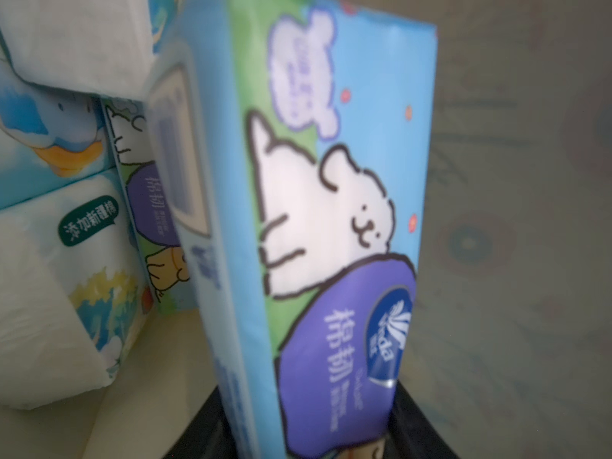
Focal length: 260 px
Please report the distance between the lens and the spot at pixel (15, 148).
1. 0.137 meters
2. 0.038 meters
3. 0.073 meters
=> 1
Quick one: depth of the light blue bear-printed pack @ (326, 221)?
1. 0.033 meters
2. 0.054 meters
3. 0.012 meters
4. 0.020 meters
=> 2
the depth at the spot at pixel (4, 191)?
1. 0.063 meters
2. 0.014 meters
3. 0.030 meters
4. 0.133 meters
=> 4
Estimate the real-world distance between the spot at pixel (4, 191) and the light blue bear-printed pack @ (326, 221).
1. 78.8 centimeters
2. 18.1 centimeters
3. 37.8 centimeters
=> 2
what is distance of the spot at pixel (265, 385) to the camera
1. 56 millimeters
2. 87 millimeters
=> 1
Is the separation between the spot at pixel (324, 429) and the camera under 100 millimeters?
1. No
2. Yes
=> 2
